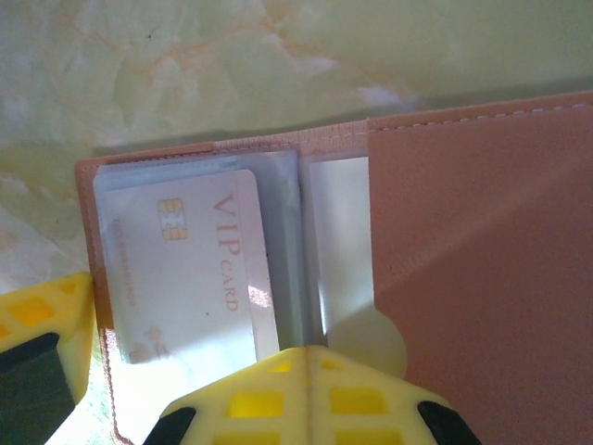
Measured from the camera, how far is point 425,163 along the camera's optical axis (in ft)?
0.262

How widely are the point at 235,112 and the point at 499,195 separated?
6.9 centimetres

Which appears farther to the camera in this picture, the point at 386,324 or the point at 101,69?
the point at 101,69

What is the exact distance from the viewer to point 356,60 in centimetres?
8.5

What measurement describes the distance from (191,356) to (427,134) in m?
0.091

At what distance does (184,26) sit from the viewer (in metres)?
0.104

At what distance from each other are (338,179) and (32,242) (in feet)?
0.445

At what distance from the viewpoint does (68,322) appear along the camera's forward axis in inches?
4.09

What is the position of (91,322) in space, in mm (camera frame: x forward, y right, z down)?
(119, -69, 33)

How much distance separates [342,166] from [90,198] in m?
0.096

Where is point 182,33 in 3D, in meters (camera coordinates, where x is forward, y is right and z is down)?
(0.105, -0.034, -0.055)

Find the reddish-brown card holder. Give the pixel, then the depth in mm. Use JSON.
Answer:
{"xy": [482, 232], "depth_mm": 77}

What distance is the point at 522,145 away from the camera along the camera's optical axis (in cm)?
7.2

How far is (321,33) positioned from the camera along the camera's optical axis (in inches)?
3.46

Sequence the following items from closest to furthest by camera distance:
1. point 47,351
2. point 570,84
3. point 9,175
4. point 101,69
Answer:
point 570,84 → point 47,351 → point 101,69 → point 9,175

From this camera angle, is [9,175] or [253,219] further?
[9,175]

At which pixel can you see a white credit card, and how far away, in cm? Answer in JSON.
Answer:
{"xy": [185, 269], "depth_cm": 10.4}

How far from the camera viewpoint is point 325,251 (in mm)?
93

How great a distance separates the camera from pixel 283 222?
0.309 feet
